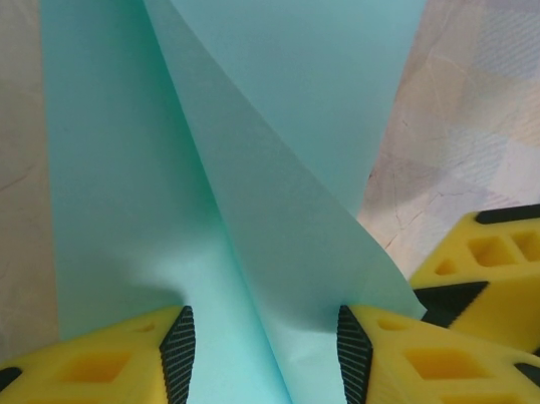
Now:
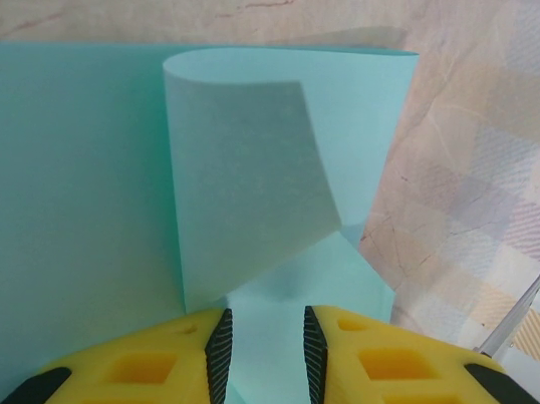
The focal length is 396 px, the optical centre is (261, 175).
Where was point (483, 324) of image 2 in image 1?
hidden
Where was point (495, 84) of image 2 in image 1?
[480, 46]
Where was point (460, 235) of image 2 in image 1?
[446, 197]
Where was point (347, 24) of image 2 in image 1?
out of view
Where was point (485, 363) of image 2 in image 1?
on the gripper
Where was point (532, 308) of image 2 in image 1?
hidden
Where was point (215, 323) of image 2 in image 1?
on the gripper
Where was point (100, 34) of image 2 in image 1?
out of view
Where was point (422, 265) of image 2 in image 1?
[414, 221]
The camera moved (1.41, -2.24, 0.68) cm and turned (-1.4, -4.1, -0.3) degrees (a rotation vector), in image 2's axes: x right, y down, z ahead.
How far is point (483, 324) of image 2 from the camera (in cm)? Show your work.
Match in image 1: hidden, so can't triangulate
Estimated depth ≈ 38.0 cm
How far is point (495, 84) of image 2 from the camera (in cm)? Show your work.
Match in image 1: (480, 46)
Lens distortion: small
Without the rotation = (480, 46) rotated by (1.4, 4.1, 0.3) degrees = (521, 31)
Shift in y = 31 - 84 = -53 px
Pixels from centre = 31 - 175 = -144 px
Depth = (focal length × move down - pixels from centre × move ahead) / shift = (396 × (-2.24) - (-144) × 0.68) / (-53) = (-887.04 - (-97.92)) / (-53) = -789.12 / (-53) = 14.9 cm
